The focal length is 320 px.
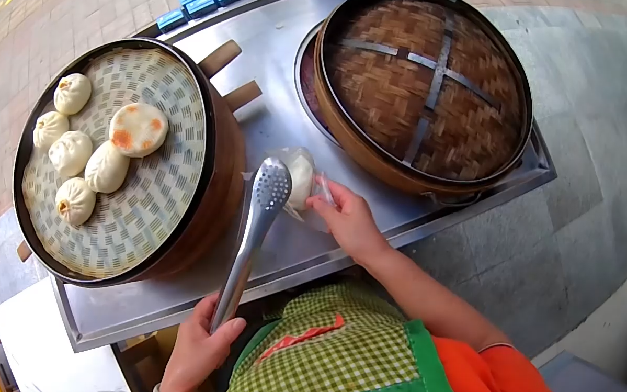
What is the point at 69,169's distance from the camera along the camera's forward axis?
43.3 cm

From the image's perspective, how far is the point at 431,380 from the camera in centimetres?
22.4

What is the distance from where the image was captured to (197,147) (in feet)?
1.50

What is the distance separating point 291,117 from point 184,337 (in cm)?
44.2

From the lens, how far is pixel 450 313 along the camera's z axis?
38.7 centimetres

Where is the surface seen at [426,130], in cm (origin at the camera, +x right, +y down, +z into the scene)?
(19.4, -11.4, 51.7)

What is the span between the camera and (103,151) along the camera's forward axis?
1.376 ft

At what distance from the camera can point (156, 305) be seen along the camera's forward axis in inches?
23.72

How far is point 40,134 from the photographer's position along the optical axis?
0.43 m

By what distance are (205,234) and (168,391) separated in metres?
0.26

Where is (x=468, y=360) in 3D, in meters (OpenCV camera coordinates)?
(0.157, 0.148, 0.255)

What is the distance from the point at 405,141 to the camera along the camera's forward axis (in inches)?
20.81

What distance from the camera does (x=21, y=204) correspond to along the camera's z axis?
1.384 ft

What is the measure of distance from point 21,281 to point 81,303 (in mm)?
1533

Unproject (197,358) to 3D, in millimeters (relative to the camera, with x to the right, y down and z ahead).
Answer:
(-131, 187, 322)
